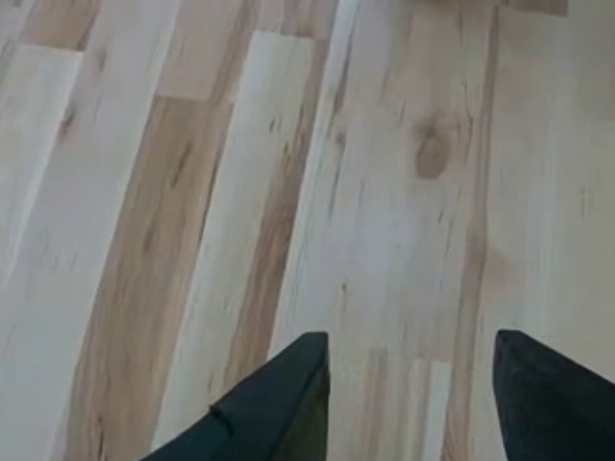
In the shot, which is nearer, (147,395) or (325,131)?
(147,395)

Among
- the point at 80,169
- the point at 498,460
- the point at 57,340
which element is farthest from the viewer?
the point at 80,169

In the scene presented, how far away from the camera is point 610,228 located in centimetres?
31.1

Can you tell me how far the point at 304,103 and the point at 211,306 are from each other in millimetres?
121

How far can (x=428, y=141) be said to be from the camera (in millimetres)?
330

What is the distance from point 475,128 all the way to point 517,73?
1.73 inches

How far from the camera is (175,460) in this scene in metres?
0.063

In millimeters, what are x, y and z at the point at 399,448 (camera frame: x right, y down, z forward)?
(43, 102, 281)

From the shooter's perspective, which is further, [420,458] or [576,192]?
[576,192]

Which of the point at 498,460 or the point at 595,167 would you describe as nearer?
the point at 498,460

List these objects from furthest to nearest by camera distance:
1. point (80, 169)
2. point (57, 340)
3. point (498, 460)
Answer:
point (80, 169) > point (57, 340) > point (498, 460)

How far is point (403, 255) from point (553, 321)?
0.270 feet

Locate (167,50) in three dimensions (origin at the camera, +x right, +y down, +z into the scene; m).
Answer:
(-0.076, -0.100, 0.353)

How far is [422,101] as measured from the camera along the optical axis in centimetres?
33.8

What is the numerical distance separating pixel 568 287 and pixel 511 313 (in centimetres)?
3.4

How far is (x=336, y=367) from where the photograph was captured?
294 millimetres

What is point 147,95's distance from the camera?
13.55 inches

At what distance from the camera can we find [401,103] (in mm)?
338

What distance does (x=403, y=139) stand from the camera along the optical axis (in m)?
0.331

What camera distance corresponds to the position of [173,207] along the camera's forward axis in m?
0.323

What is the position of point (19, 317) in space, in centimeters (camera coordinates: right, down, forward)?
(-13.8, 4.3, 30.8)

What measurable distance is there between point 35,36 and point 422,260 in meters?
0.247

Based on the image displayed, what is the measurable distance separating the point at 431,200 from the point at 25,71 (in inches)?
9.10
